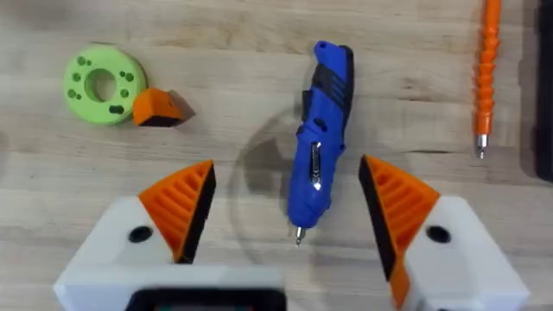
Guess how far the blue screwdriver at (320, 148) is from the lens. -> The depth is 0.337 meters.
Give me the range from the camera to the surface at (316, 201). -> Maybe 0.341 meters.
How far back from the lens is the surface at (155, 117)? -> About 0.298 meters.
